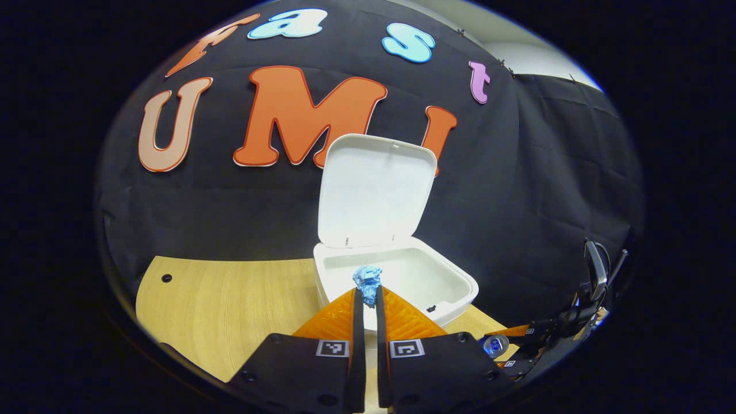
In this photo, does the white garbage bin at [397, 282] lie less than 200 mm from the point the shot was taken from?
No
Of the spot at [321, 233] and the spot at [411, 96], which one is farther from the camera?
spot at [411, 96]
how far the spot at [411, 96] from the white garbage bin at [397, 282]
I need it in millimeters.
620
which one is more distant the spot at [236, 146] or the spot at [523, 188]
spot at [523, 188]
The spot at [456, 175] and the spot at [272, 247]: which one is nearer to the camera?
spot at [272, 247]
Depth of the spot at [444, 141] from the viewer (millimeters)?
611
